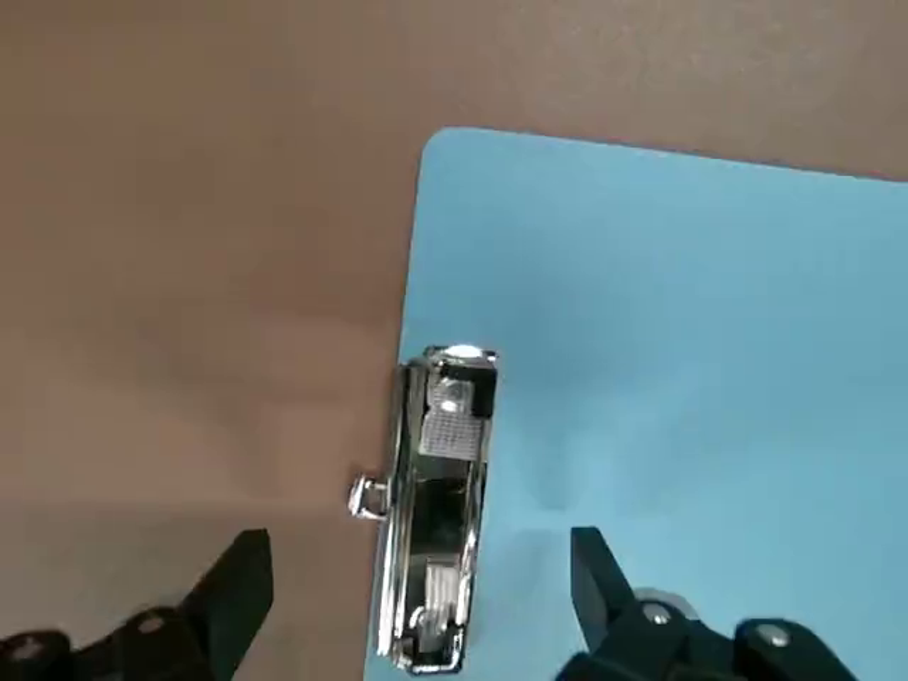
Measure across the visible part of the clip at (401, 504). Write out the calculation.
Physical size ≈ 3.9 cm
Endpoints: (349, 499), (481, 514)
Apparent size = √((481 − 349)² + (514 − 499)²) = 133 px
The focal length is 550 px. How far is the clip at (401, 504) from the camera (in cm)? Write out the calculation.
Depth = focal length × physical size ÷ apparent size = 550 × 3.9 ÷ 133 = 16.1 cm
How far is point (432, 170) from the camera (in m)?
0.153
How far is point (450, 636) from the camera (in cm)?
15.9
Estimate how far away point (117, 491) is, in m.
0.161
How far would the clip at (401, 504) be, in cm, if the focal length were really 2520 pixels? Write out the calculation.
Depth = focal length × physical size ÷ apparent size = 2520 × 3.9 ÷ 133 = 73.9 cm
